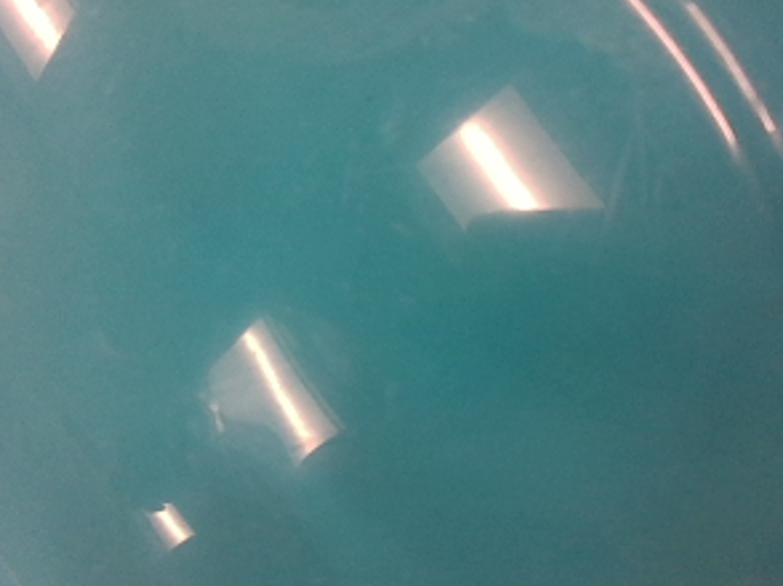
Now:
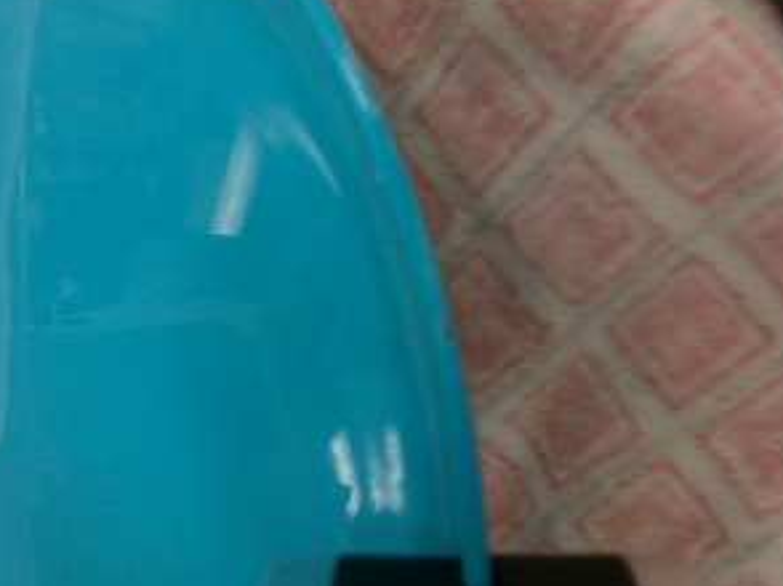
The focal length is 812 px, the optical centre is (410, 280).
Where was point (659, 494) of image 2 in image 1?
out of view
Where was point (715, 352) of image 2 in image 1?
out of view
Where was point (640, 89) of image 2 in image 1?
out of view
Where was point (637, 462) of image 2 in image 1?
out of view
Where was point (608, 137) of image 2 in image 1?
out of view
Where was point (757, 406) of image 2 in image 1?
out of view
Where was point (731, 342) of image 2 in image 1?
out of view
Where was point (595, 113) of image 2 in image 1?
out of view
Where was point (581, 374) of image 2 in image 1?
out of view
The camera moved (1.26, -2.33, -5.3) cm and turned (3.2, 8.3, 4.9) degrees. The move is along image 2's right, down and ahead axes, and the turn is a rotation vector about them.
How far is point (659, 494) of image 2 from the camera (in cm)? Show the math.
Match in image 1: out of view, so can't triangulate
Depth ≈ 12.2 cm
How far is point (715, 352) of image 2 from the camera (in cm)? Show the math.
Match in image 1: out of view, so can't triangulate
Depth ≈ 11.6 cm
